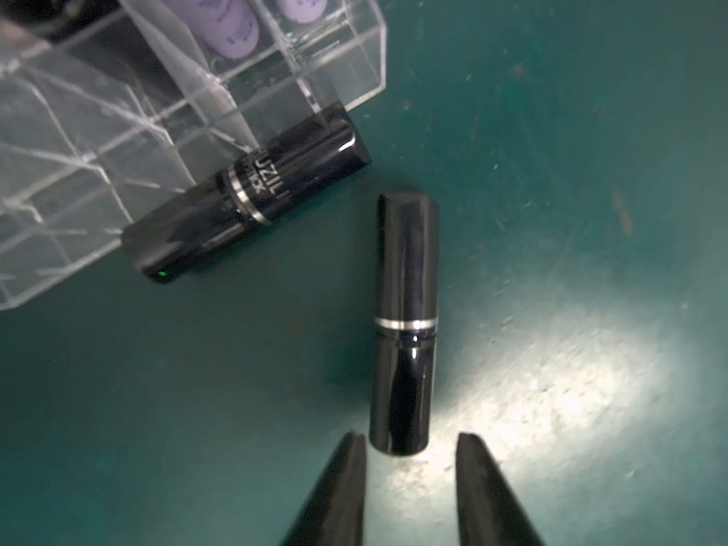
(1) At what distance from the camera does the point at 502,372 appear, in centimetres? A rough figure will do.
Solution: ~12 cm
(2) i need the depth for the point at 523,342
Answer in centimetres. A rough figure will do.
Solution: ~12 cm
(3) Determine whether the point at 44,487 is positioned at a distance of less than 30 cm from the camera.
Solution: yes
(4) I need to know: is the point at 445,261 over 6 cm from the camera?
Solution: yes
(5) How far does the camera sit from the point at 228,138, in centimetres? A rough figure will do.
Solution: ~12 cm
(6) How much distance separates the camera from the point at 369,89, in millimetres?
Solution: ~117 mm
